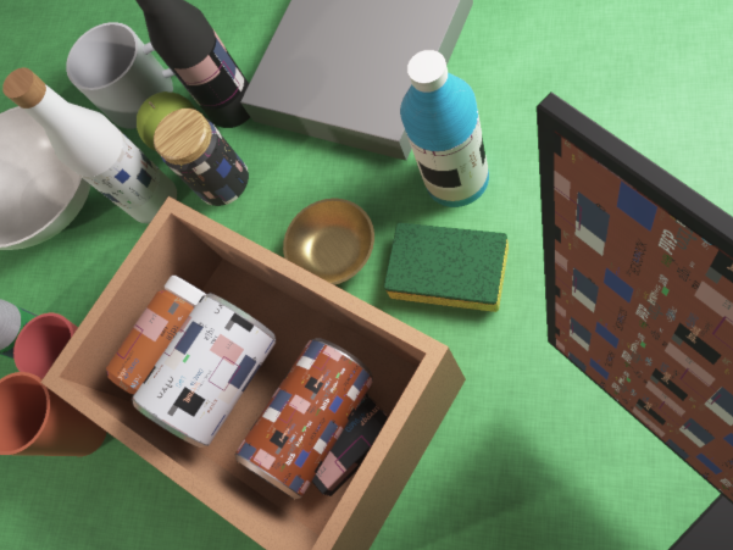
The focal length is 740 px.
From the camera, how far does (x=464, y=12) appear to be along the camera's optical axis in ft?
2.628

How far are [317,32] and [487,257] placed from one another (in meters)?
0.324

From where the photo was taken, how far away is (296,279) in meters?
0.622

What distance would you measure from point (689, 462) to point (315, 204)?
415 millimetres

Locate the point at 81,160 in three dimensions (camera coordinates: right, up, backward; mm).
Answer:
(-270, 108, -694)

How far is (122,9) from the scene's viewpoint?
0.949m

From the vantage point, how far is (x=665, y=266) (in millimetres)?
290

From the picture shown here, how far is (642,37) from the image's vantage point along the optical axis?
0.758 metres

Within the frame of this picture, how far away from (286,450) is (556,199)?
0.346m

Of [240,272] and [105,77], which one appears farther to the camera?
[105,77]

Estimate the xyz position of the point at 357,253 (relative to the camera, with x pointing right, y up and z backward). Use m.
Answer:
(-0.009, 0.022, -0.746)

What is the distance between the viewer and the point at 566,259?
1.248 feet

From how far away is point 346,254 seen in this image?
0.749 meters

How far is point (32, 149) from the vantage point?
881mm

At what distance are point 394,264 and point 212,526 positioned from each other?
0.299 m

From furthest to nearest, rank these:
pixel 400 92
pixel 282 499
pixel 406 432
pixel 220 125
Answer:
pixel 220 125 > pixel 400 92 > pixel 282 499 > pixel 406 432

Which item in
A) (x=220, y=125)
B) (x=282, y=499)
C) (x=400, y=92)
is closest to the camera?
(x=282, y=499)

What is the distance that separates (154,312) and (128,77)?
12.09 inches

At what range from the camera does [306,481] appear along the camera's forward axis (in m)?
0.599

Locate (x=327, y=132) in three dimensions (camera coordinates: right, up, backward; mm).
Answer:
(-42, 152, -784)

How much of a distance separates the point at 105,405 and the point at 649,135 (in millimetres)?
568

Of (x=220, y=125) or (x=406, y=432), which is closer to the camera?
(x=406, y=432)

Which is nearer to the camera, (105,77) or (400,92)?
(400,92)
